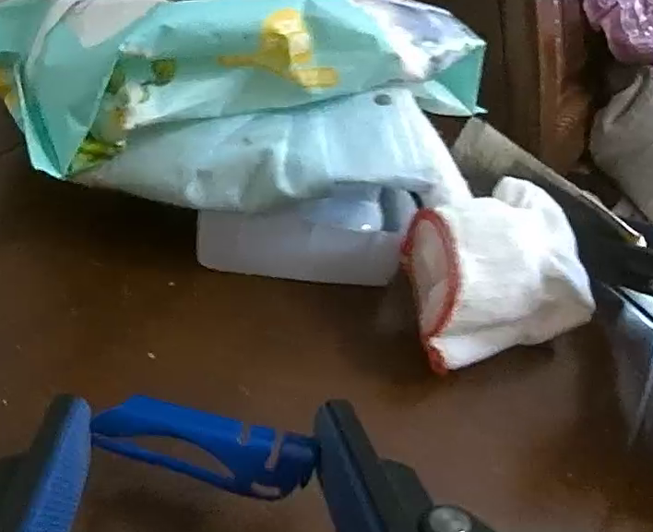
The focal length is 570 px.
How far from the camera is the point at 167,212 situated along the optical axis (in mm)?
211

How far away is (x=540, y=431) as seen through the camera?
7.20 inches

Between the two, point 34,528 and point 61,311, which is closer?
point 34,528

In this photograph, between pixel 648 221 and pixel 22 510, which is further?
pixel 648 221

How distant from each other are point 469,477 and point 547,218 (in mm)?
94

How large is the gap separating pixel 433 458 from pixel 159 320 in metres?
0.098

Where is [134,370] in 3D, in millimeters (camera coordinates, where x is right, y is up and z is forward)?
(-57, -32, 162)

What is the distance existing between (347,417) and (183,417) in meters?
0.034

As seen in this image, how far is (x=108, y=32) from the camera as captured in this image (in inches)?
5.56

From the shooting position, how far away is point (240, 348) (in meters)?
0.177

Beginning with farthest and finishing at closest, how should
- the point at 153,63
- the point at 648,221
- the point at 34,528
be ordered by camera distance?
1. the point at 648,221
2. the point at 153,63
3. the point at 34,528

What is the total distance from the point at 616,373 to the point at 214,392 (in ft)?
0.536

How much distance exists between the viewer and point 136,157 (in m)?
0.164

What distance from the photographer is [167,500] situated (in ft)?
0.451

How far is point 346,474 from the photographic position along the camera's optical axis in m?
0.096

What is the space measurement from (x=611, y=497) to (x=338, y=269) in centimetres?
13.1

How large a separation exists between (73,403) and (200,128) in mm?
97

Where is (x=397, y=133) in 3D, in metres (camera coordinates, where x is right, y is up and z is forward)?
(0.024, 0.041, 0.176)

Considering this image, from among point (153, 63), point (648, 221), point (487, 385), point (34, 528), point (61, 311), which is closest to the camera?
point (34, 528)

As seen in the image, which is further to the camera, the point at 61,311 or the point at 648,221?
the point at 648,221

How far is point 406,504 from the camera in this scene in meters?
0.085

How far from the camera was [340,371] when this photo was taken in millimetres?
181

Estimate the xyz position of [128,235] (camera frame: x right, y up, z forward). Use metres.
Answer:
(-0.072, 0.012, 0.199)
